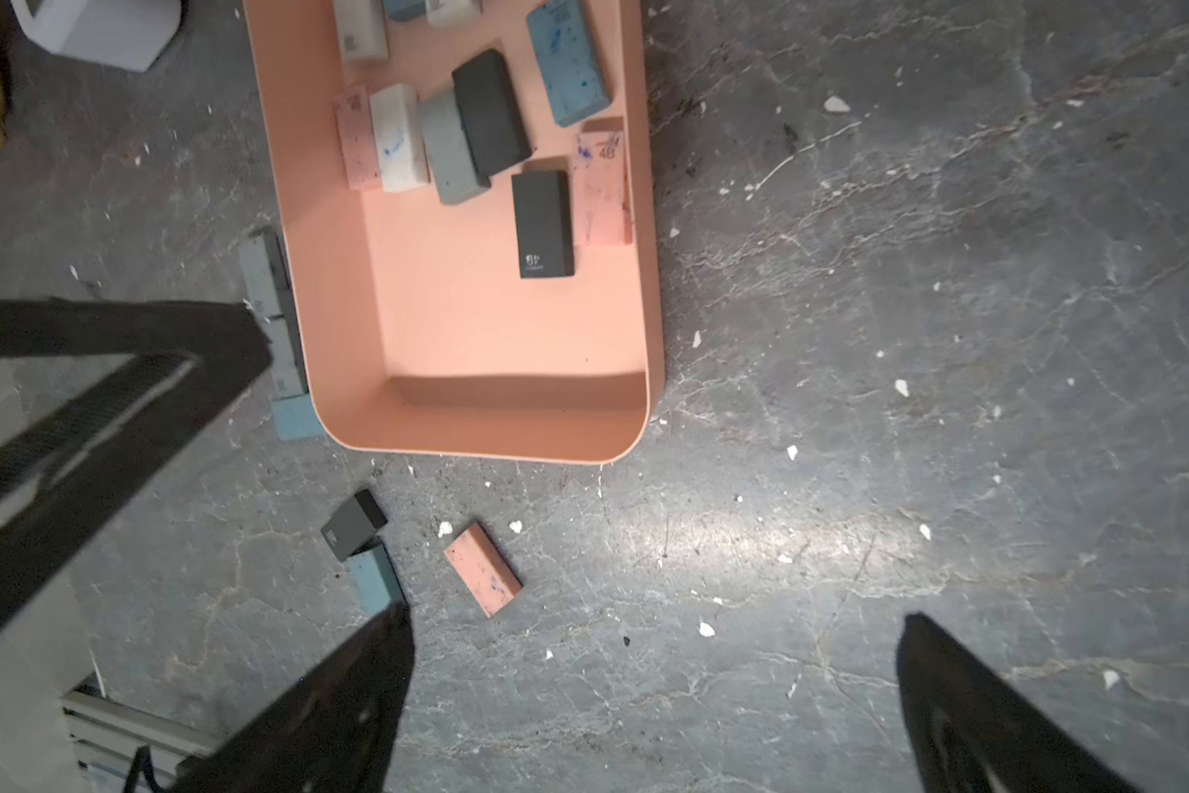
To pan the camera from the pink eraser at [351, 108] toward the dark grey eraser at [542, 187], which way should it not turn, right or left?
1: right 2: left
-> 2
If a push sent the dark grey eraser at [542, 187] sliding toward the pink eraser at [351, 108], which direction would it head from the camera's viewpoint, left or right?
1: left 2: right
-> 1
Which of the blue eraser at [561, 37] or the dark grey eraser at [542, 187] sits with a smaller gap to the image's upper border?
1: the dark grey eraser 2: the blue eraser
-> 2
